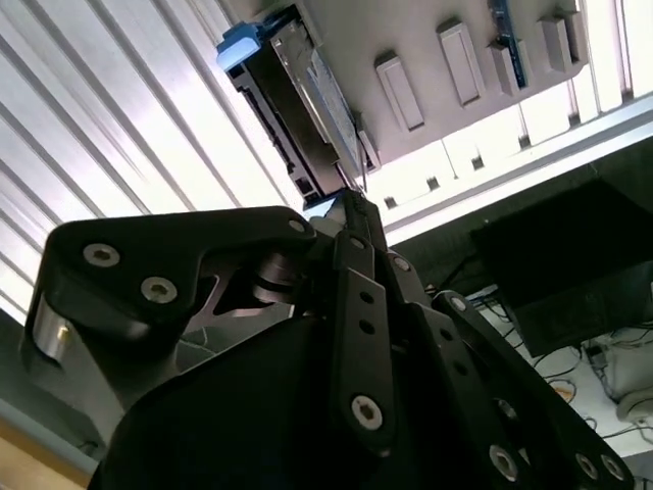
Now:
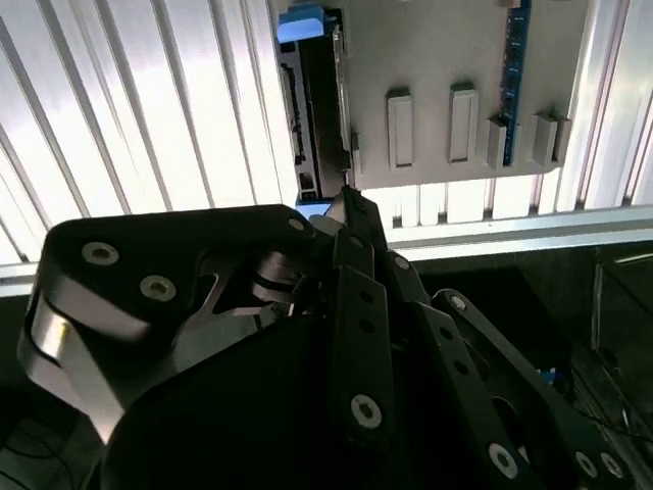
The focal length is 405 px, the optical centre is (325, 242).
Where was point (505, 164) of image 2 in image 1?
[521, 86]
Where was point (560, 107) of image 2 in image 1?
[564, 3]
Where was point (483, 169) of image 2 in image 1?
[500, 100]
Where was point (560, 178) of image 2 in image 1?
[593, 75]
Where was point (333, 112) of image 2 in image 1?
[302, 113]
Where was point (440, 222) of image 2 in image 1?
[476, 168]
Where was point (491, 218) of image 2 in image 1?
[530, 146]
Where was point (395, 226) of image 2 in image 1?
[432, 187]
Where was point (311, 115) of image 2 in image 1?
[285, 124]
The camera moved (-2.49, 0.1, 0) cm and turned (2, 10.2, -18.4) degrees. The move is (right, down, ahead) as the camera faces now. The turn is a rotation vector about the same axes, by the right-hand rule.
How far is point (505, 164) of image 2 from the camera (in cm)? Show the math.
Same point in image 1: (521, 86)
Lens distortion: small
Corrected for the turn = (521, 86) rotated by (-2, -10.2, 18.4) degrees = (471, 165)
Parallax in x = 471 - 505 = -34 px
Pixels from centre = 471 - 325 = 146 px
Depth = (focal length * move right - pixels from centre * move ahead) / parallax = (405 * (-2.49) - 146 * 0) / (-34) = (-1008.45 - 0) / (-34) = -1008.45 / (-34) = 29.7 cm
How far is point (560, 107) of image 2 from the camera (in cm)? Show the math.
Same point in image 1: (564, 3)
Lens distortion: small
Corrected for the turn = (564, 3) rotated by (-2, -10.2, 18.4) degrees = (526, 109)
Parallax in x = 526 - 560 = -34 px
Pixels from centre = 526 - 325 = 201 px
Depth = (focal length * move right - pixels from centre * move ahead) / parallax = (405 * (-2.49) - 201 * 0) / (-34) = (-1008.45 - 0) / (-34) = -1008.45 / (-34) = 29.7 cm
